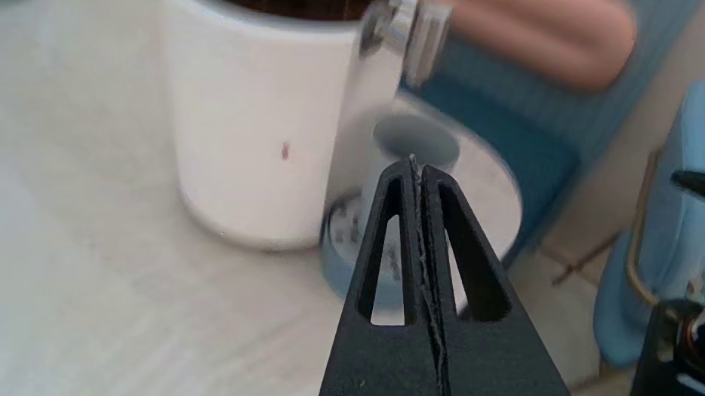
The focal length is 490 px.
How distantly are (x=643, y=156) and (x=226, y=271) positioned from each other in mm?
1206

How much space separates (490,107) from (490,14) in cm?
27.3

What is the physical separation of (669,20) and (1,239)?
1280 millimetres

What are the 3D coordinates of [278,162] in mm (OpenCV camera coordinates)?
(-60, -29, 403)

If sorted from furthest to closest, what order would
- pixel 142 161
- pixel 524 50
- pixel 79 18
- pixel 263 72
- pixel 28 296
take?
pixel 524 50 → pixel 79 18 → pixel 142 161 → pixel 28 296 → pixel 263 72

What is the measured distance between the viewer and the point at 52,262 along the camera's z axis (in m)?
0.448

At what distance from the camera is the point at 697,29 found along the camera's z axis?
105.1 cm

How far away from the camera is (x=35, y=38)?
27.17 inches

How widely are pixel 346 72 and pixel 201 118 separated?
125 millimetres

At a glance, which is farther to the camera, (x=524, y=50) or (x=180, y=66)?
(x=524, y=50)

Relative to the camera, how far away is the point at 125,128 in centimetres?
59.1

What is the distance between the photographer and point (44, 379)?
14.80 inches

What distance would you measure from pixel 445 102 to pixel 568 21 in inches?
14.63

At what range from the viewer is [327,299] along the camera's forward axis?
0.466 m

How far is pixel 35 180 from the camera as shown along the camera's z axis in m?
0.513

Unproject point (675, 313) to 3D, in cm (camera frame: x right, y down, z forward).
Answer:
(39.3, 14.0, 57.8)

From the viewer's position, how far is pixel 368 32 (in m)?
0.356

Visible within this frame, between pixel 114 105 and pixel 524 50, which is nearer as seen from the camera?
pixel 114 105

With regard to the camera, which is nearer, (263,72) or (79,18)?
(263,72)

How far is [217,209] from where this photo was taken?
45.7 centimetres

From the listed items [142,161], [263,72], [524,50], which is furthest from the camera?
[524,50]

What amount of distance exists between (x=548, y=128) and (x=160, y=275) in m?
1.188

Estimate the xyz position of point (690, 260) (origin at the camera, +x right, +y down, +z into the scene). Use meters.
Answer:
(0.517, 0.096, 0.726)
